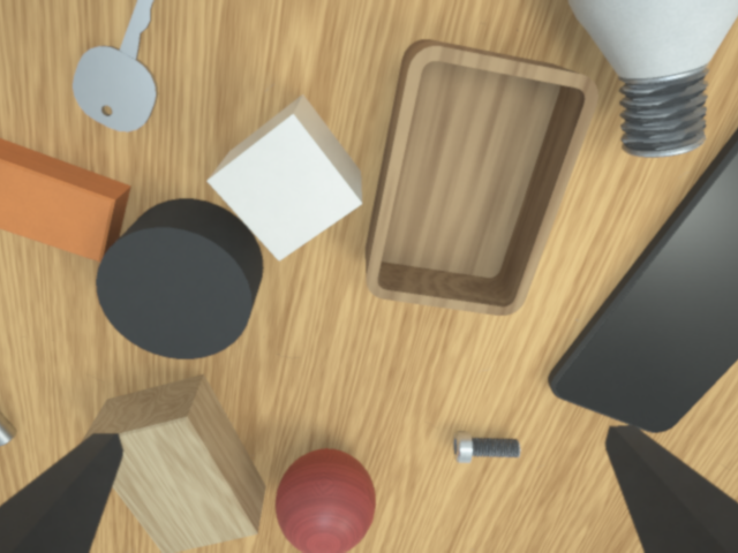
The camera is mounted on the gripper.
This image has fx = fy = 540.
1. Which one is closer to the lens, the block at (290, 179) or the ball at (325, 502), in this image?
the block
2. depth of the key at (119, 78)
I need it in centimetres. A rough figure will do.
19 centimetres
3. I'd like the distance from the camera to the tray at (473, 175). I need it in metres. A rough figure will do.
0.21 metres
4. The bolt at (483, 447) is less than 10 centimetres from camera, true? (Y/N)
N
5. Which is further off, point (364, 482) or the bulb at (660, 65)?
point (364, 482)
